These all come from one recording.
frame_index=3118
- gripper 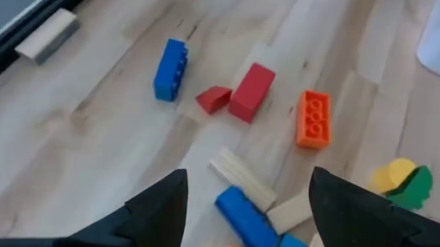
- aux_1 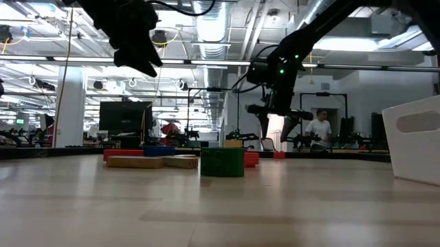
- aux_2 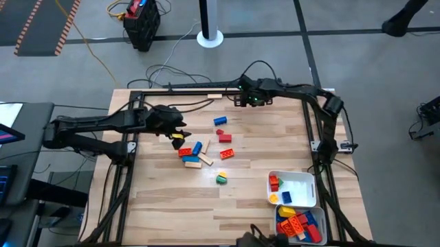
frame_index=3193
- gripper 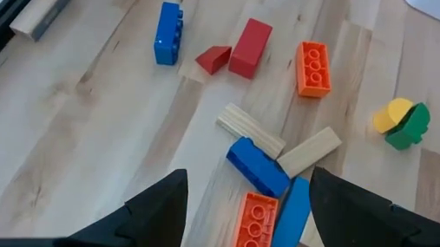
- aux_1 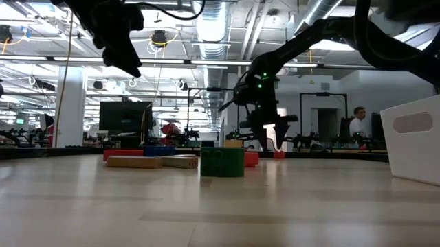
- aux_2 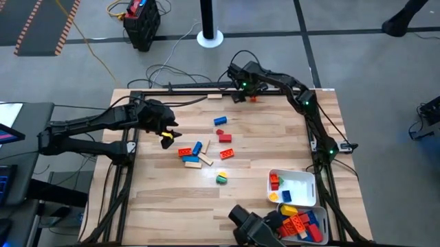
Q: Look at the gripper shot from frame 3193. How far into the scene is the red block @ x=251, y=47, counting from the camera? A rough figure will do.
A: 322 mm
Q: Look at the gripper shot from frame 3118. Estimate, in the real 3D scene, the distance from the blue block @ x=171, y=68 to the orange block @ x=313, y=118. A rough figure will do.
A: 173 mm
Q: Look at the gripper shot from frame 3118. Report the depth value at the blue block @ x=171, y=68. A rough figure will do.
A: 311 mm
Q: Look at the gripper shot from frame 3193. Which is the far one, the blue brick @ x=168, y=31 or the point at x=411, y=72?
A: the point at x=411, y=72
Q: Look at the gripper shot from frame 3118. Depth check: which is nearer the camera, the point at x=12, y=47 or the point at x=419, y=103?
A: the point at x=12, y=47
